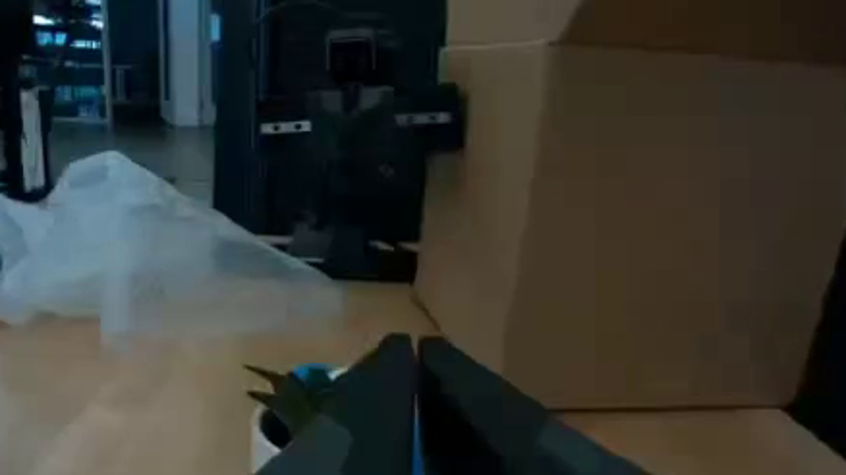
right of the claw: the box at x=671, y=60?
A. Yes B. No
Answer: A. Yes
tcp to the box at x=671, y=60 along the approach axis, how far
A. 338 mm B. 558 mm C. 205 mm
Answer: A. 338 mm
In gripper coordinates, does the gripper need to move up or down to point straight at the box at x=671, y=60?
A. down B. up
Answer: B. up
